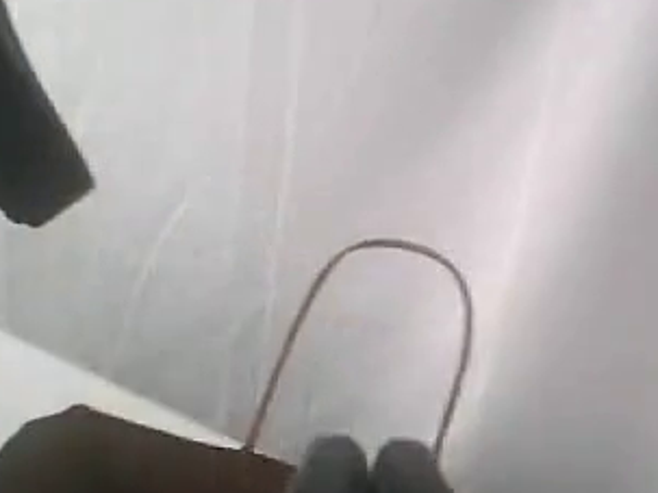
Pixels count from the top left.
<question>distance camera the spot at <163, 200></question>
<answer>around 93.6 cm</answer>
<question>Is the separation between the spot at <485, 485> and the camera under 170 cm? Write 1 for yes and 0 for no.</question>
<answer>1</answer>
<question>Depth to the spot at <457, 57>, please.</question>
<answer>around 74.4 cm</answer>
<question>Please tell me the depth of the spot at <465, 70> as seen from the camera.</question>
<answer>around 74.4 cm</answer>
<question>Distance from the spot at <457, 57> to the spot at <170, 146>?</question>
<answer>around 28.5 cm</answer>
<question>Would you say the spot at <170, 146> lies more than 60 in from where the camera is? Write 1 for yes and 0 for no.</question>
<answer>0</answer>
